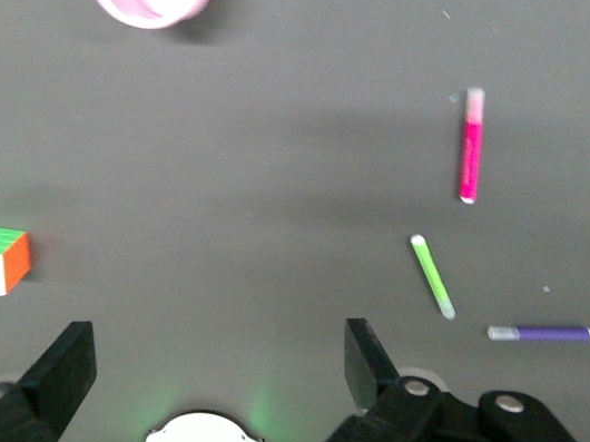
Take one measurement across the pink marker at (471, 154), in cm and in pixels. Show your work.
True size: about 13.4 cm
Edges: (467, 203), (477, 89)
Size in the image = sqrt((477 - 467)^2 + (203 - 89)^2) = 114 px
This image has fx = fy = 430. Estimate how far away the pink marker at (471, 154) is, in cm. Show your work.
Depth = focal length * true size / size in the image = 430 * 13.4 / 114 = 50.5 cm
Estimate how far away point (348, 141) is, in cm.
49.7
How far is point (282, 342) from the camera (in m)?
0.610
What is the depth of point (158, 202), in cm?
53.9
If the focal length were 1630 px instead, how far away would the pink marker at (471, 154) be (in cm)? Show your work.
Depth = focal length * true size / size in the image = 1630 * 13.4 / 114 = 191.6 cm
